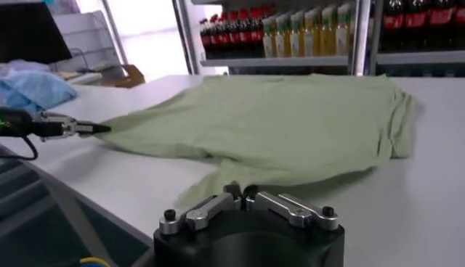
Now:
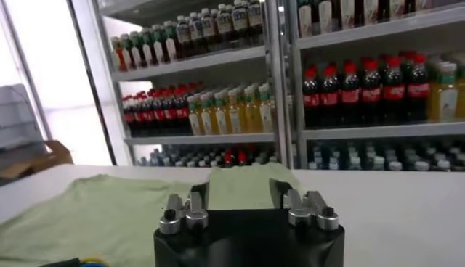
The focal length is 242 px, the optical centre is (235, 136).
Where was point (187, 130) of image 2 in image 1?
[260, 52]
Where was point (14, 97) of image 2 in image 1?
[96, 24]
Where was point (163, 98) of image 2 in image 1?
[238, 20]
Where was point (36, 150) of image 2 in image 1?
[116, 73]
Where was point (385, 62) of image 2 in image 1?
out of view
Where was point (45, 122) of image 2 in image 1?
[121, 48]
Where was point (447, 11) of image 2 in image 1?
out of view
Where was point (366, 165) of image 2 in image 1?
hidden
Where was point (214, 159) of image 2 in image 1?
hidden
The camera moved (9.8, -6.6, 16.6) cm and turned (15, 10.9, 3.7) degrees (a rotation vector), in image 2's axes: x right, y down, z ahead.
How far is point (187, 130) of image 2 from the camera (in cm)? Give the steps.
Match in image 1: (260, 52)
Lens distortion: small
With the camera's turn undone = (260, 52) rotated by (-15, -10.9, -3.7) degrees = (210, 119)
Shift in x = 210 - 187 = 23 px
Pixels from centre = 210 - 235 = -25 px
Depth = (focal length * move right - pixels from centre * move ahead) / shift = (242 * 9.8 - (-25) * 16.6) / 23 = (2371.6 - (-415)) / 23 = 2786.6 / 23 = 121.2 cm
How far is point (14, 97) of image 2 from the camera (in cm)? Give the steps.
Match in image 1: (96, 24)
Lens distortion: small
With the camera's turn undone = (96, 24) rotated by (-15, -10.9, -3.7) degrees = (36, 95)
Shift in x = 36 - 14 = 22 px
Pixels from centre = 36 - 235 = -199 px
Depth = (focal length * move right - pixels from centre * move ahead) / shift = (242 * 9.8 - (-199) * 16.6) / 22 = (2371.6 - (-3303.4)) / 22 = 5675 / 22 = 258.0 cm
